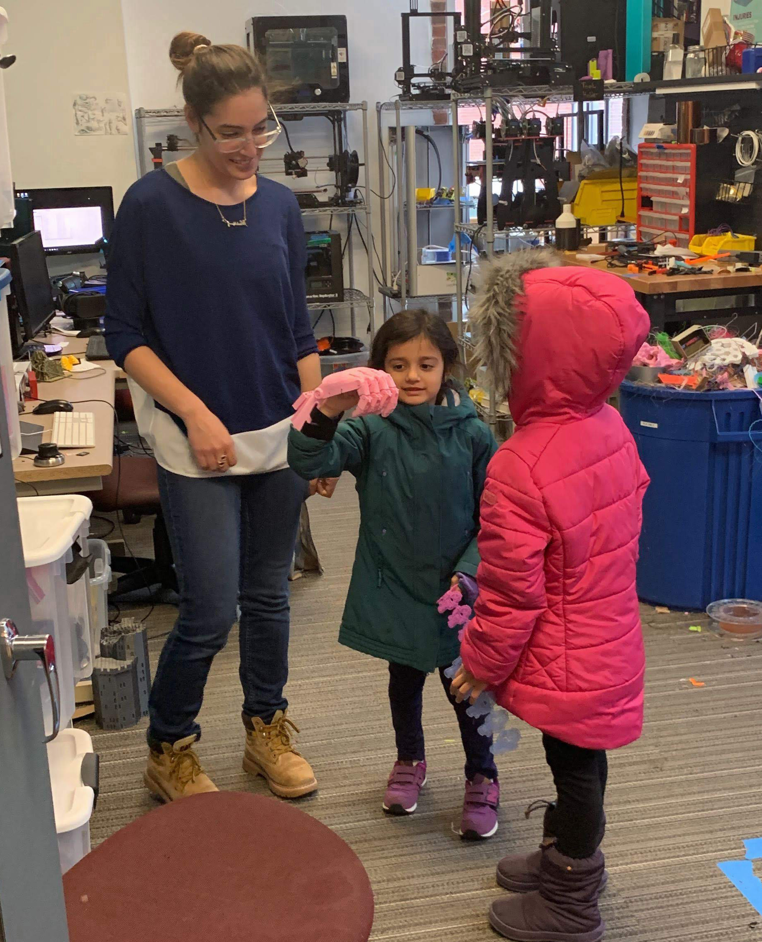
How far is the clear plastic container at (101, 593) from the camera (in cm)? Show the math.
Edge pixels: (98, 538), (99, 655)
True span ≈ 28.0 cm
Span in pixels = sqrt((99 - 98)^2 + (655 - 538)^2) = 117 px
Focal length ≈ 1000 px
Distance = focal length * true span / span in pixels = 1000 * 28.0 / 117 = 239.3 cm
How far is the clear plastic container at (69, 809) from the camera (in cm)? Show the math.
Edge pixels: (69, 728), (84, 856)
True span ≈ 19.1 cm
Span in pixels = sqrt((84 - 69)^2 + (856 - 728)^2) = 129 px
Distance = focal length * true span / span in pixels = 1000 * 19.1 / 129 = 148.1 cm
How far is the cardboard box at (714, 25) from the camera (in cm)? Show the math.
Edge pixels: (714, 7), (714, 47)
True span ≈ 15.7 cm
Span in pixels = 47 - 7 = 40 px
Distance = focal length * true span / span in pixels = 1000 * 15.7 / 40 = 392.5 cm
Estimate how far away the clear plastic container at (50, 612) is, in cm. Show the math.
Edge pixels: (61, 495), (61, 730)
True span ≈ 37.4 cm
Span in pixels = 730 - 495 = 235 px
Distance = focal length * true span / span in pixels = 1000 * 37.4 / 235 = 159.1 cm
